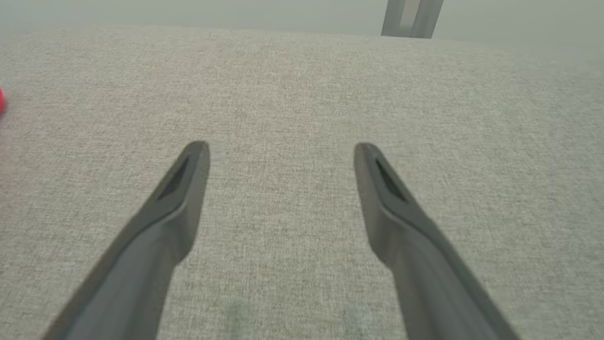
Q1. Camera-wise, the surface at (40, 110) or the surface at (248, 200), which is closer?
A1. The surface at (248, 200)

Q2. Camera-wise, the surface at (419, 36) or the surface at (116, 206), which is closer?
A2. The surface at (116, 206)

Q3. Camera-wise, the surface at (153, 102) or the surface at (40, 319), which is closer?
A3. The surface at (40, 319)

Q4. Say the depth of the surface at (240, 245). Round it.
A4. 7 in

